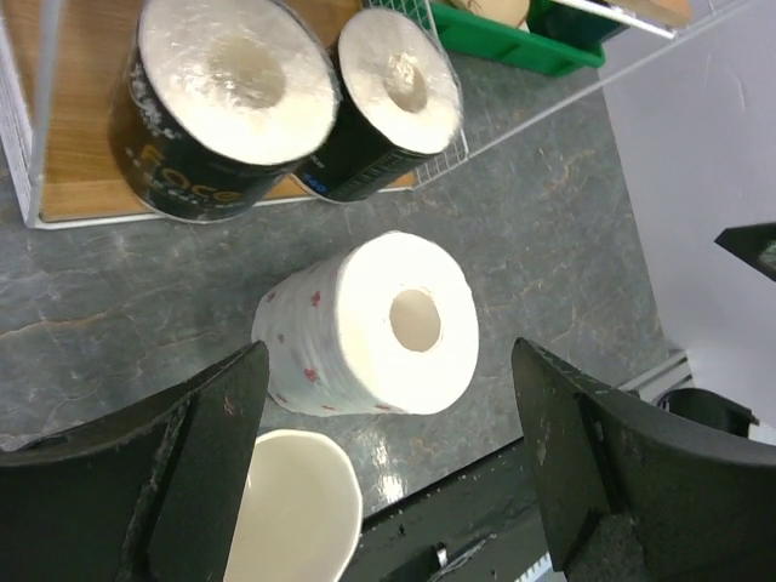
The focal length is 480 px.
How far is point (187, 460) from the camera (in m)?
0.090
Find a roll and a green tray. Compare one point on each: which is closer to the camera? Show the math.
Roll: pixel (370, 332), depth ≈ 25.6 cm
Green tray: pixel (473, 35), depth ≈ 50.3 cm
Compare the depths: 25.6 < 50.3
Closer to the camera: roll
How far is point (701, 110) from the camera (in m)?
0.711
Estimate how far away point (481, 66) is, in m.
0.569
